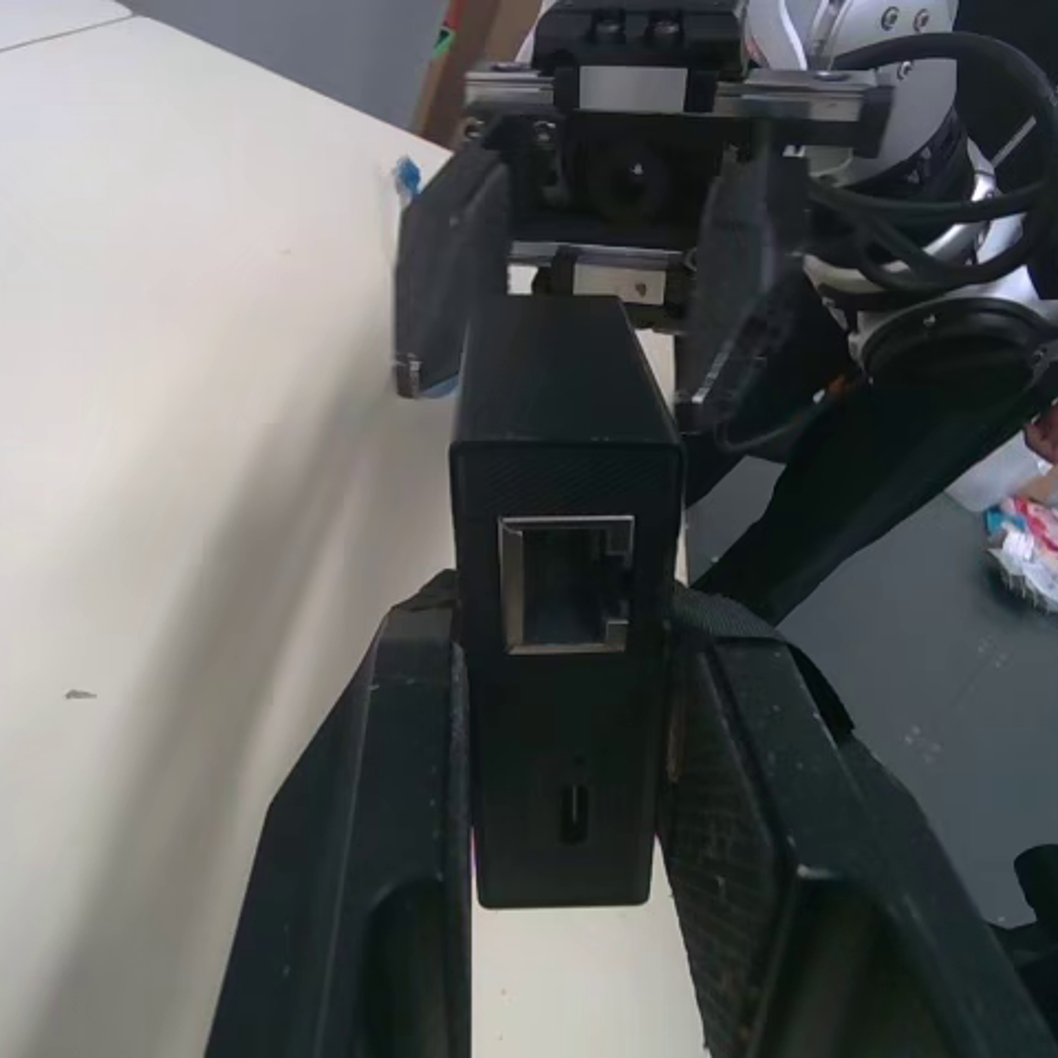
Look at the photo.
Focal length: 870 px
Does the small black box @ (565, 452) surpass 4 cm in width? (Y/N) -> N.
